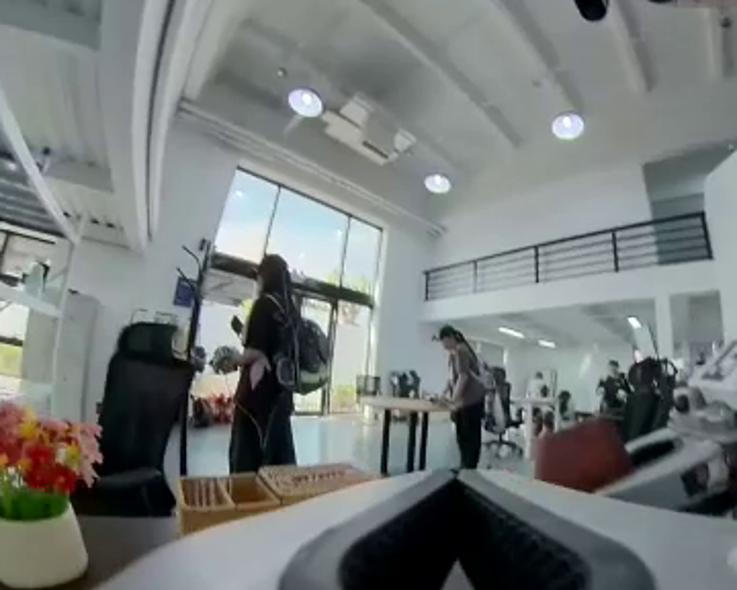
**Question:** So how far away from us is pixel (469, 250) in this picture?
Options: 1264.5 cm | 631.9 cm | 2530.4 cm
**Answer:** 631.9 cm

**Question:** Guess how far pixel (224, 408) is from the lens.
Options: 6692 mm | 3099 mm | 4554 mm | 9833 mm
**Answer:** 4554 mm

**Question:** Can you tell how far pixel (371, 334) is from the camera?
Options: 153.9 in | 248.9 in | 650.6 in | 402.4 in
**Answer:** 248.9 in

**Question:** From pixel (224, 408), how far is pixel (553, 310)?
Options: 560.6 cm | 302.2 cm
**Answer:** 560.6 cm

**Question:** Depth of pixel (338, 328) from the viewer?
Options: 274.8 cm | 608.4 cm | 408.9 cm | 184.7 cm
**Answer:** 608.4 cm

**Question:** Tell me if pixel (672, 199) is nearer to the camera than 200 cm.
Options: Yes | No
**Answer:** No

